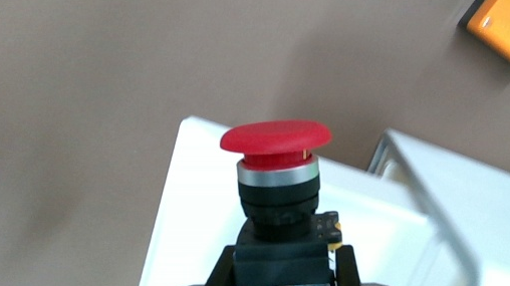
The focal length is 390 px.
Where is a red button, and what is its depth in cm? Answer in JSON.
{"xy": [276, 139], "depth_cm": 13.7}
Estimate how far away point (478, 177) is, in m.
0.376
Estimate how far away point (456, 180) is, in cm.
32.4
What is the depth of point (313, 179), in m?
0.143
